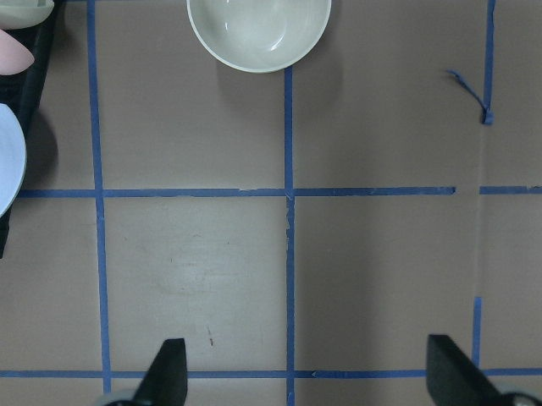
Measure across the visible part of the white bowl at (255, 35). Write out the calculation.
Real span ≈ 12.9 cm
Edge pixels: (196, 36), (320, 36)
Span in the image = 320 - 196 = 124 px
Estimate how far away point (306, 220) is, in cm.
49.6
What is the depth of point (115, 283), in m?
0.51
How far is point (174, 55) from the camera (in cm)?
48.0
